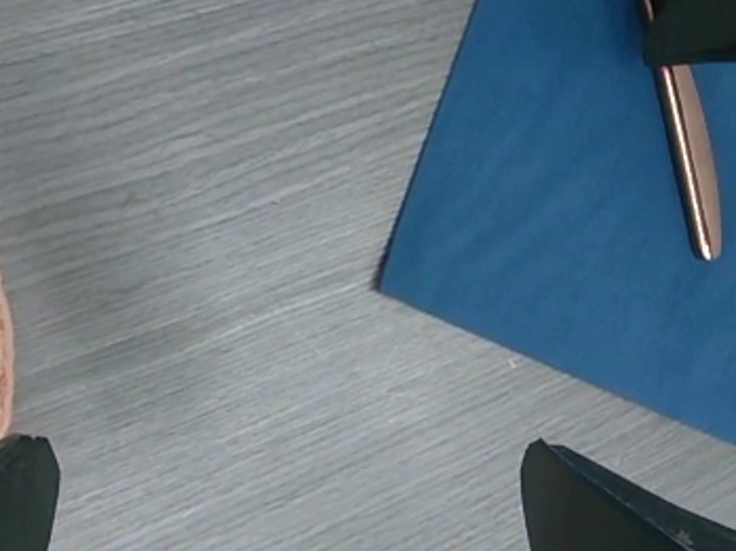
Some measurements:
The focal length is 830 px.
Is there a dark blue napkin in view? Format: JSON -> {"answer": true}
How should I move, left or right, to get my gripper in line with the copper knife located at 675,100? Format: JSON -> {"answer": "right"}
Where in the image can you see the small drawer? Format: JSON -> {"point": null}
